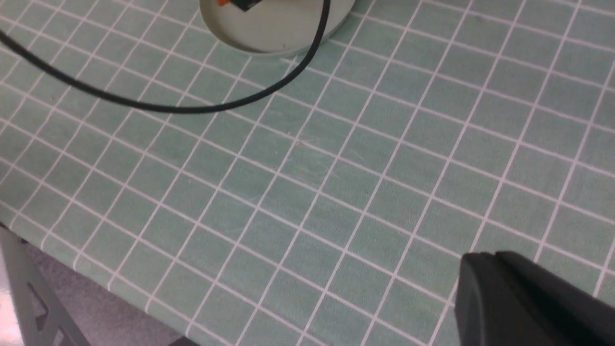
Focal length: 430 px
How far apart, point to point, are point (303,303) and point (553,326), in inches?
12.1 in
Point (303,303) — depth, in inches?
15.1 in
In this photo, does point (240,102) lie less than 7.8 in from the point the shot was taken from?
no
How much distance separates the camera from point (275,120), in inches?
17.8 in
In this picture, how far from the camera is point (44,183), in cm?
48.3 cm
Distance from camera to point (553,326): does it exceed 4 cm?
yes
